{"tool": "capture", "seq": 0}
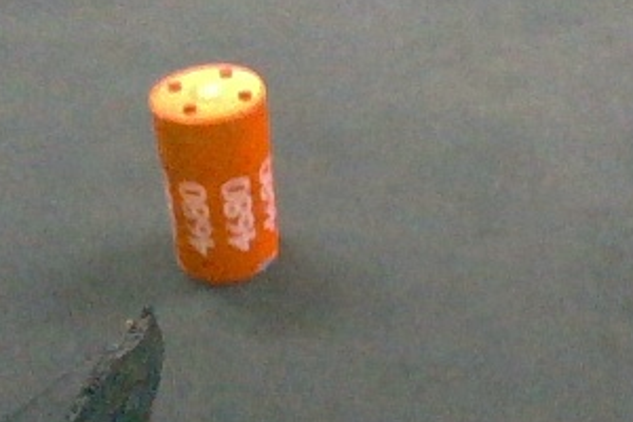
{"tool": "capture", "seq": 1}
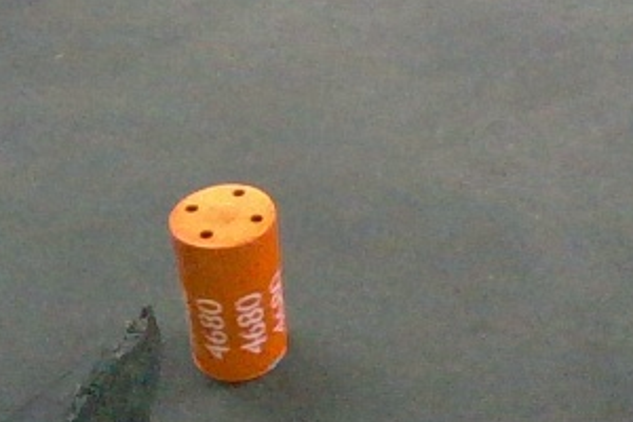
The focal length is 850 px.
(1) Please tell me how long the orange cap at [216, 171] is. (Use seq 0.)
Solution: The length of the orange cap at [216, 171] is about 3.7 inches.
